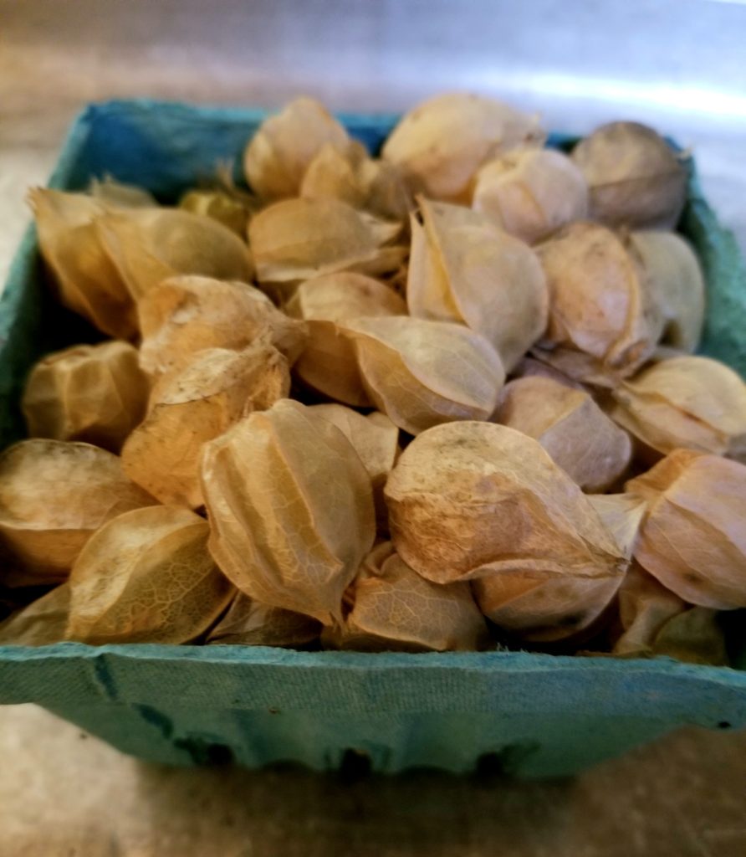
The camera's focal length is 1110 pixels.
To fit around the wrinkled husk skin located at column 288, row 509, the fingers should spread 2.0cm.
The wrinkled husk skin located at column 288, row 509 sits 13.8cm from the camera.
